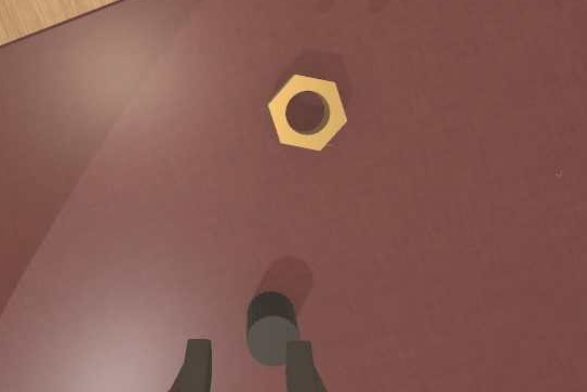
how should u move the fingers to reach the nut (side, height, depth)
Right 1.4 inches, up 0.6 inches, forward 4.8 inches
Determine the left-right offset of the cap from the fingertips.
Right 0.4 inches
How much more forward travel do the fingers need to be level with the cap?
3.5 inches
